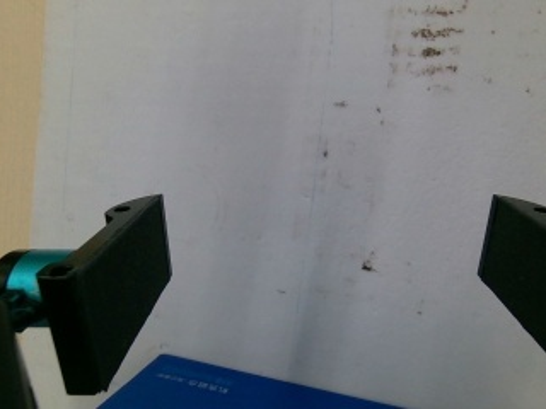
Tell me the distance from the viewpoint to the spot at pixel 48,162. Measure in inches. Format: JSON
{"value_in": 10.9}
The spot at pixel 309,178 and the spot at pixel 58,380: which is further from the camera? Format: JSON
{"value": "spot at pixel 58,380"}
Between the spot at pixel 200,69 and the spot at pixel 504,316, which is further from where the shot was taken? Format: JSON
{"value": "spot at pixel 200,69"}
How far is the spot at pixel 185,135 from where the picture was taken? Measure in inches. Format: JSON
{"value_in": 9.9}
